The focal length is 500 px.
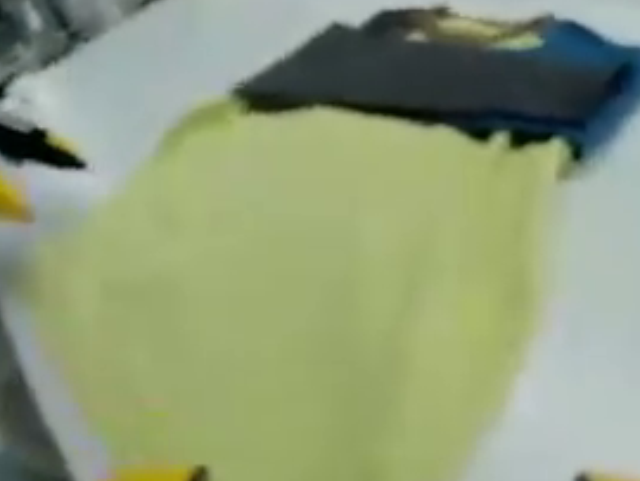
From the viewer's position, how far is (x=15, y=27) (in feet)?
15.242

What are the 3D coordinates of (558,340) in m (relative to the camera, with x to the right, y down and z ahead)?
(0.085, 0.036, 0.162)

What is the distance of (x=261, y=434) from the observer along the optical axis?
0.172 meters

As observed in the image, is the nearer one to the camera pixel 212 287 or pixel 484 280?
pixel 484 280

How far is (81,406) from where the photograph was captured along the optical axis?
221 mm

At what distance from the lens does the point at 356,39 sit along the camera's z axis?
45.3 centimetres

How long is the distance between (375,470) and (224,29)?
2.486 feet

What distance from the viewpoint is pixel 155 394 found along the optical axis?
20.8 centimetres

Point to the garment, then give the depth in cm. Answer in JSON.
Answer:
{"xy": [309, 316], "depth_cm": 20.8}

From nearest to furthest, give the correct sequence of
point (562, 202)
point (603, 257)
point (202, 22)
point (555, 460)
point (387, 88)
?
point (555, 460)
point (603, 257)
point (562, 202)
point (387, 88)
point (202, 22)

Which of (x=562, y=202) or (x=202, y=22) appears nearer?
(x=562, y=202)

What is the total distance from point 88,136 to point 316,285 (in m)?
0.483

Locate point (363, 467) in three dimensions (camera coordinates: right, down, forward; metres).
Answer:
(0.013, 0.074, 0.148)

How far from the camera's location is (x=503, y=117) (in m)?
0.256

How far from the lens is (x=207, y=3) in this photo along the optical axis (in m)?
1.108

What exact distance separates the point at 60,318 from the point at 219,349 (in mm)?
140

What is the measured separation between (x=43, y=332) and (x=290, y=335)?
0.184m

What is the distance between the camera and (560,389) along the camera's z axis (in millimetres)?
147
